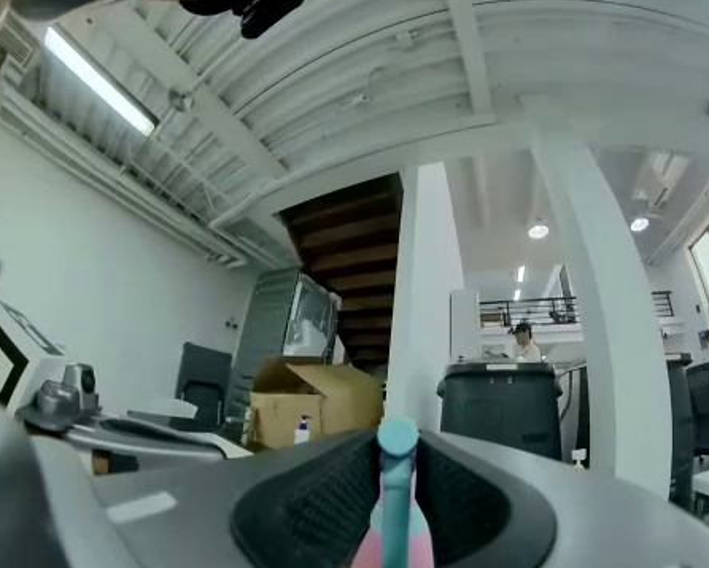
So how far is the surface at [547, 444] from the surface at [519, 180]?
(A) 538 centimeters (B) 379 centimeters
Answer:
(A)
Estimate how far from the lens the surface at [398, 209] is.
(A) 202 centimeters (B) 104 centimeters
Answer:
(A)
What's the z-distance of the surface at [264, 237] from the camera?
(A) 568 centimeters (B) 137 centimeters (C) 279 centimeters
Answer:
(C)
